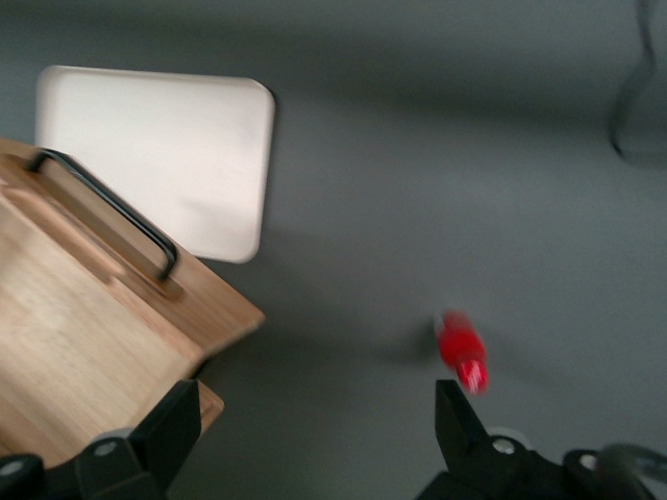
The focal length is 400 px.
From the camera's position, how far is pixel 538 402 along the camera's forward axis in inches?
22.06

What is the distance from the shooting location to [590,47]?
51.5 centimetres

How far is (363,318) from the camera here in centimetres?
58.4

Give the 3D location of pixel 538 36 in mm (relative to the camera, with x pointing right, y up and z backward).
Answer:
(263, 281, -523)

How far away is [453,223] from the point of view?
557 mm

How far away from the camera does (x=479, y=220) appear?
55.2 cm

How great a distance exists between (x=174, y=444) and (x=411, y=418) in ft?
1.733

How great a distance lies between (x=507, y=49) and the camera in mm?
529

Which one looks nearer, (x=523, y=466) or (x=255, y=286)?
(x=523, y=466)

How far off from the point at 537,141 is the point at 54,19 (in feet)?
2.387

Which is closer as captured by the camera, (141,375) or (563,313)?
(141,375)

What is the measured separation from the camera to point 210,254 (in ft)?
1.969

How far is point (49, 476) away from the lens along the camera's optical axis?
0.096 meters

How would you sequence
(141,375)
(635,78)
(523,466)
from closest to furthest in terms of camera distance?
1. (523,466)
2. (141,375)
3. (635,78)

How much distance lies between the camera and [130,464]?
0.298 ft

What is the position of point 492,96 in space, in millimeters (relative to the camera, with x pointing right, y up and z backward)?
(207, 208, -536)

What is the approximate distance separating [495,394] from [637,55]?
0.484m

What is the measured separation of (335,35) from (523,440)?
0.624 meters

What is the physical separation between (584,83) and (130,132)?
640 mm

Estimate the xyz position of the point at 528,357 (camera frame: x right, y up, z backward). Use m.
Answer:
(0.266, -0.150, -0.557)

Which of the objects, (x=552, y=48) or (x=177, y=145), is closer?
(x=552, y=48)

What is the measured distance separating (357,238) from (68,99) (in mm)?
494

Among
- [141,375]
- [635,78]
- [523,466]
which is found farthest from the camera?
[635,78]
